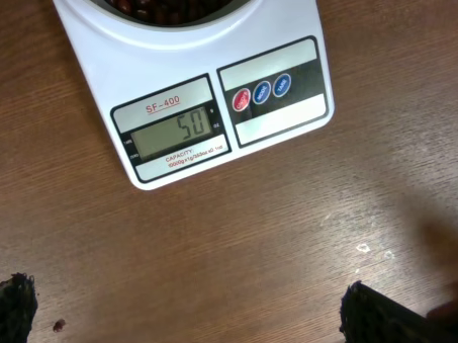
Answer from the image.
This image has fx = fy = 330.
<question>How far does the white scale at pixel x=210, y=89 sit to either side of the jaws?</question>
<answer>11 millimeters to the right, approximately.</answer>
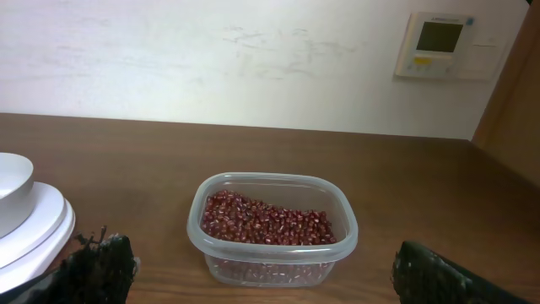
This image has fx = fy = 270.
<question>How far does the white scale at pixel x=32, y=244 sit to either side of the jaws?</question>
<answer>228 millimeters to the left, approximately.</answer>
